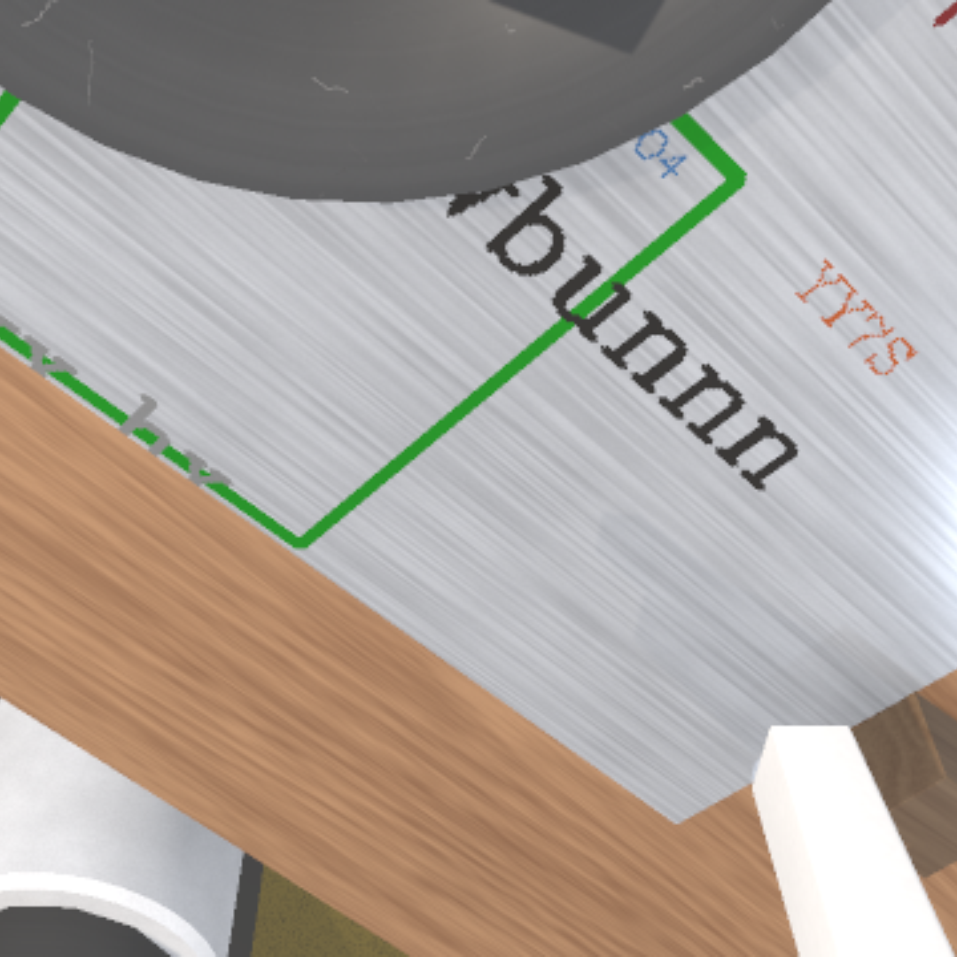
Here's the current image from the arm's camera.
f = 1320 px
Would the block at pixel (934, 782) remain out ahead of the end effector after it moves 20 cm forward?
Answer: nope
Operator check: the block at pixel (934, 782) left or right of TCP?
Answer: The answer is right.
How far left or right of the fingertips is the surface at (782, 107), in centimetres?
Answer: Estimate: 7.4 cm to the right.
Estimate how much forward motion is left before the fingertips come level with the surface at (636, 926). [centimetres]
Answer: Approximately 12.9 cm.
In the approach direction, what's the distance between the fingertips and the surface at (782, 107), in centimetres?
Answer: Around 13.4 cm forward.
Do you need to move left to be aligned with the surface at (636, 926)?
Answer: nope
